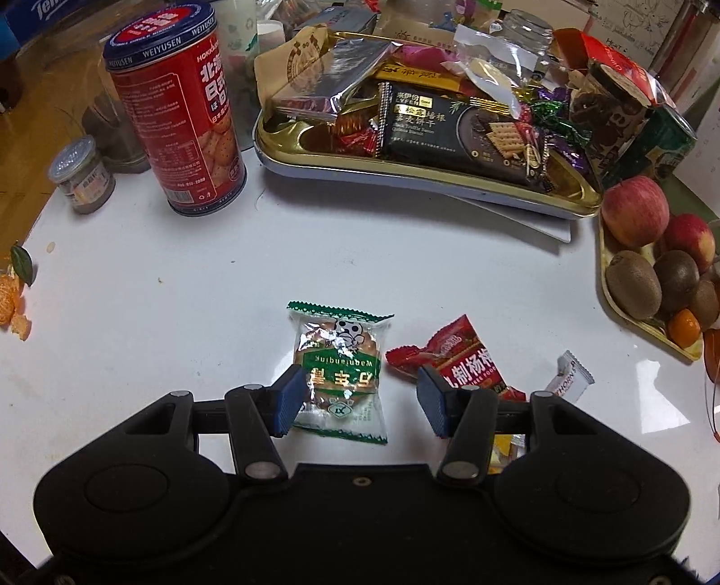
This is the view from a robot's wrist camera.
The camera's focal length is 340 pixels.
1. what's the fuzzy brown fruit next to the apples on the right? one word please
kiwi
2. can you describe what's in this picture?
a black gripper is reaching over a white table with a few wrapped snacks on it, with a tray of more snacks, a red canister and some fruit behind them.
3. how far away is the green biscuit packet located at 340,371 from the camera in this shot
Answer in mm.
It's about 185mm away.
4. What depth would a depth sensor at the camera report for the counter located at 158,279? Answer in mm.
Close to 219mm.
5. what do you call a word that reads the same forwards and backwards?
it's called a palindrome.
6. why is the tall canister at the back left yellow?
it isn't yellow, the tall canister is red with a dark blue rim.
